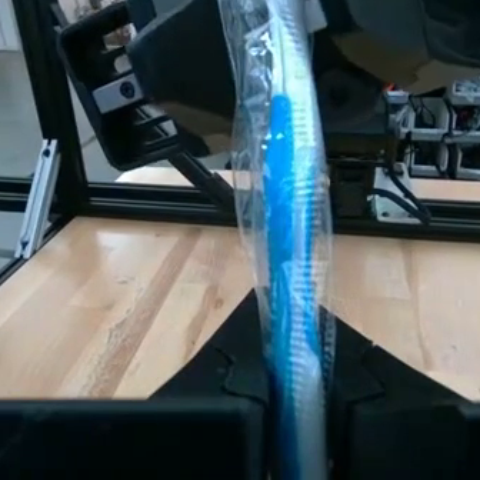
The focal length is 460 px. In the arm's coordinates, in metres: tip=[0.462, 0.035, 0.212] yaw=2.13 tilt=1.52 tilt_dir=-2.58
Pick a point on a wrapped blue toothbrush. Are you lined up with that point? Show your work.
Wrapped blue toothbrush: at (290, 223)
Going straight down, the gripper lands at: (272, 303)
Gap right in the picture ≈ 0.001 m
Gap up in the picture ≈ -0.023 m, after correcting for the viewing angle (in raw pixels, the point is above the landing spot)
Picture right, in the arm's axes = (cos(yaw), sin(yaw)) = (cos(2.13), sin(2.13)) = (-0.531, 0.848)
Picture up, in the arm's axes = (-sin(yaw), cos(yaw)) = (-0.848, -0.531)
Move = gap right · picture right + gap up · picture up = 0.001 · (-0.531, 0.848) + (-0.023) · (-0.848, -0.531) = (0.019, 0.013) m
Target = tip + move = (0.462, 0.035) + (0.019, 0.013) = (0.481, 0.048) m
Distance to move = √(0.019² + 0.013²) = 0.023 m
Lined up (within 0.02 m)? 0.023 ≥ 0.02, so no
